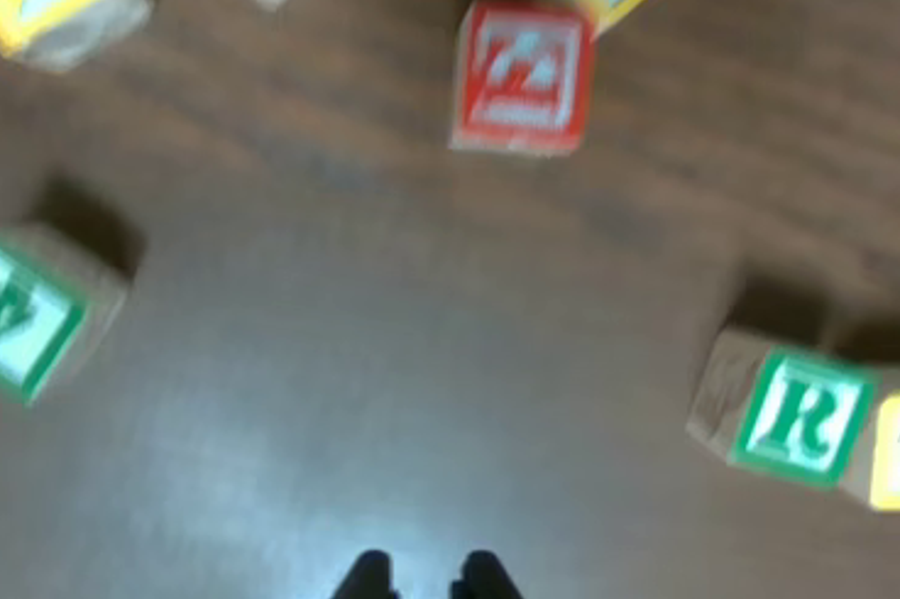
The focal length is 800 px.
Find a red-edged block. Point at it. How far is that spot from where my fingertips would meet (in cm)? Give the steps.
Where the fingertips would meet: at (411, 597), depth ≈ 9.5 cm
Red-edged block: at (524, 45), depth ≈ 18.1 cm
Forward = object depth − fingertip depth = 18.1 − 9.5 = 8.6 cm
Right of the fingertips ≈ 2.5 cm
Down from the fingertips ≈ -9.5 cm
Straight-line distance = √(forward² + right² + down²) = √(8.6² + 2.5² + (-9.5)²) = 13.1 cm
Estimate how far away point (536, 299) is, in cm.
22.1
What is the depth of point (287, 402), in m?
0.223
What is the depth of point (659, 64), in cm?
21.2
